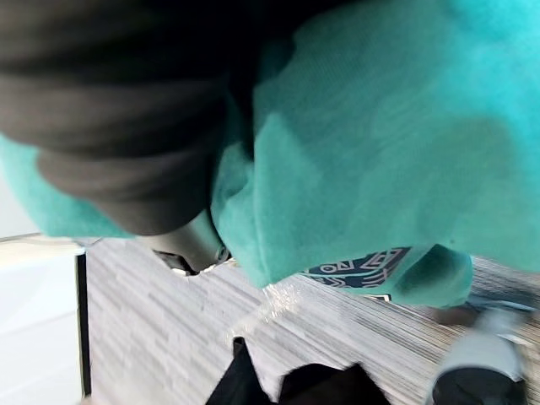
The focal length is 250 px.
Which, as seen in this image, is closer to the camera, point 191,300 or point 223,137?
point 223,137

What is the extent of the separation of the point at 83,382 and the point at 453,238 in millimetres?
2311

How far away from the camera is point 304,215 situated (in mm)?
63

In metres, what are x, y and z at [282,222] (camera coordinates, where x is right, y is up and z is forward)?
(0.005, -0.002, 0.064)

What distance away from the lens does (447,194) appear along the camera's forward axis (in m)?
0.057

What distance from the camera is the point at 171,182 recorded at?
0.197 feet

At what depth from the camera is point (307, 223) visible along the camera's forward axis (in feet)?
0.210

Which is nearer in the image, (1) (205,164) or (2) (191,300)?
(1) (205,164)

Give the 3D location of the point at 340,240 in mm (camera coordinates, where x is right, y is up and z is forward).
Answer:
(20, -7, 66)

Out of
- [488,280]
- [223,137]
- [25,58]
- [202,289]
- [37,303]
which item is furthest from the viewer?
[37,303]

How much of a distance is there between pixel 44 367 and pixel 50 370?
0.049 metres

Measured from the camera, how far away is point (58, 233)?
0.238 ft

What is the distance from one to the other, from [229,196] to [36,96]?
0.140 ft

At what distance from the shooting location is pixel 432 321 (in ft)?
1.892

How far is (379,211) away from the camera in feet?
0.200

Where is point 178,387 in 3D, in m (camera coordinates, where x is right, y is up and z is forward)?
(-0.380, -0.785, 1.140)

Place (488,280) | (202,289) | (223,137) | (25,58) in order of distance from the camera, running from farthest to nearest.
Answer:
(202,289) > (488,280) > (223,137) > (25,58)

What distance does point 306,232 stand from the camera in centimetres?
6.5

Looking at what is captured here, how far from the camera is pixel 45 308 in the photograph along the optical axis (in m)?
1.392

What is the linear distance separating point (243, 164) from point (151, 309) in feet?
4.441

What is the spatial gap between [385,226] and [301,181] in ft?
0.078

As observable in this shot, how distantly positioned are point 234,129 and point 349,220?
36 millimetres

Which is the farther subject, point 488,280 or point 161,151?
point 488,280
